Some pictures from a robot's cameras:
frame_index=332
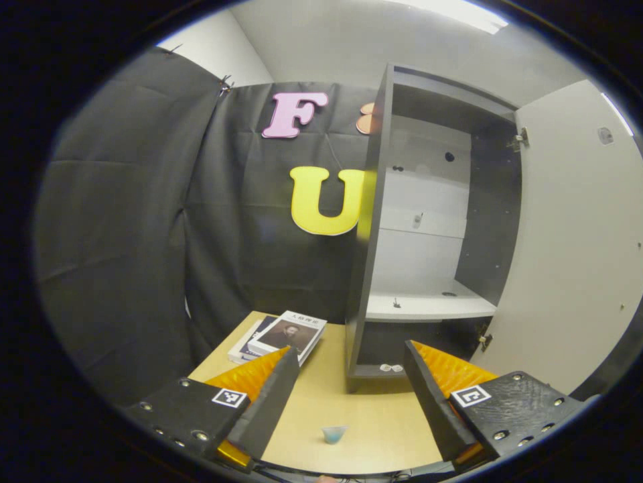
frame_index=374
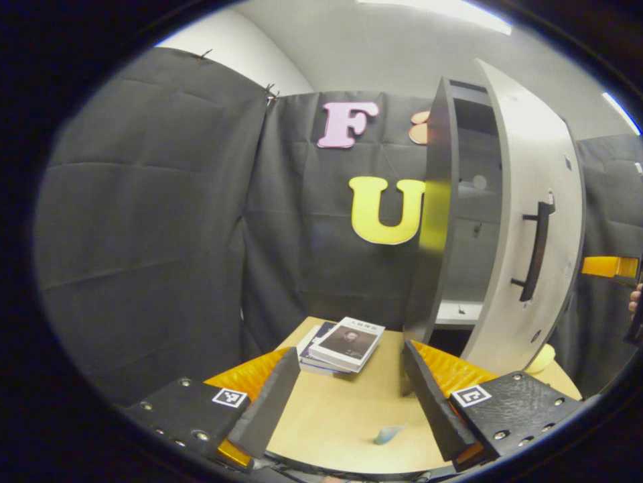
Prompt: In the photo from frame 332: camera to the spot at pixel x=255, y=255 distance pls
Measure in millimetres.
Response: 431 millimetres

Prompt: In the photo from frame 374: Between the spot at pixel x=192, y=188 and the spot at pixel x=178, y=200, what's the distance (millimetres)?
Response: 54 millimetres

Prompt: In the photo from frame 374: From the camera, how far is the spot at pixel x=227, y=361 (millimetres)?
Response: 622 millimetres

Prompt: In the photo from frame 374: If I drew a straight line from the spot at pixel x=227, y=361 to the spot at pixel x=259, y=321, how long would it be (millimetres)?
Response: 264 millimetres

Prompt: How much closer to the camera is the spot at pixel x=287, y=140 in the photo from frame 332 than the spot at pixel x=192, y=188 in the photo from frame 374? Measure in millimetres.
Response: 76 millimetres

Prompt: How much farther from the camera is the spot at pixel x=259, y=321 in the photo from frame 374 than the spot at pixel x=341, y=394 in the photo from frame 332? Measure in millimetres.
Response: 391 millimetres

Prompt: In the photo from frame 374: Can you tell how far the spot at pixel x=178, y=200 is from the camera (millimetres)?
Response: 473 millimetres

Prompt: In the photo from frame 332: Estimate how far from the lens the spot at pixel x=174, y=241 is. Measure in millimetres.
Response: 426 millimetres

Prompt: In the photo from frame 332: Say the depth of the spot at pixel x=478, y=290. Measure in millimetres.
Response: 224 millimetres

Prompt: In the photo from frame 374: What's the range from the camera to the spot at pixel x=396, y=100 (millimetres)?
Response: 405 millimetres

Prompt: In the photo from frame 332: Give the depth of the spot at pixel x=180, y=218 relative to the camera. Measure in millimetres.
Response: 426 millimetres

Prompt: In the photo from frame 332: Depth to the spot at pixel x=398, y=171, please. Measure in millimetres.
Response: 291 millimetres

